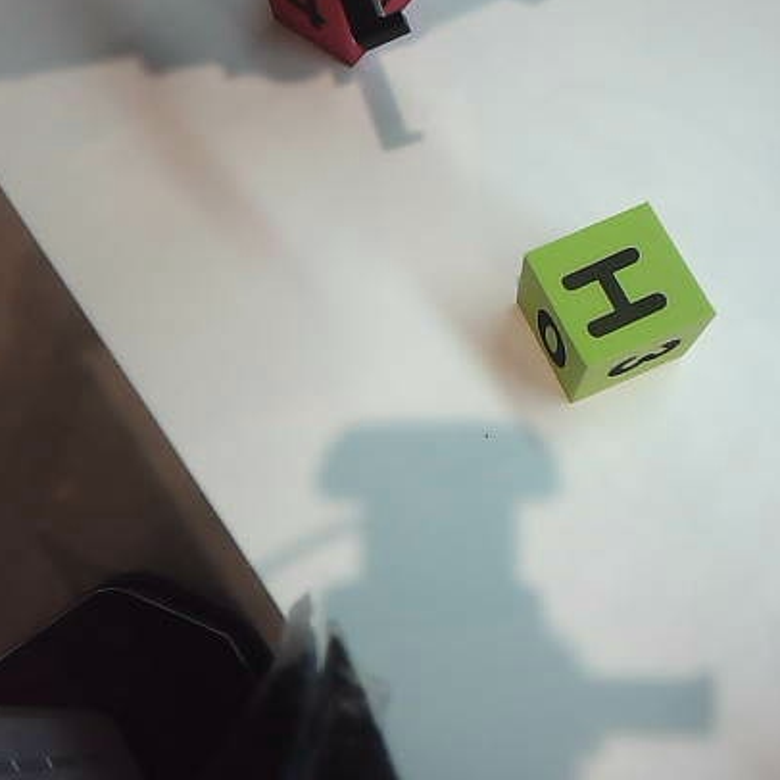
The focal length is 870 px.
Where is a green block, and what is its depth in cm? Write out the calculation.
Pixel: (613, 304)
Edge pixels: (537, 337), (685, 263)
Apparent size = sqrt((685 - 537)**2 + (337 - 263)**2) = 165 px
Actual size ~ 6.4 cm
Distance = focal length * actual size / apparent size = 870 * 6.4 / 165 = 33.7 cm
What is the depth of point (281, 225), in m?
0.392
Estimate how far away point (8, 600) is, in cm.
109.1
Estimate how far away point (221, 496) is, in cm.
35.1
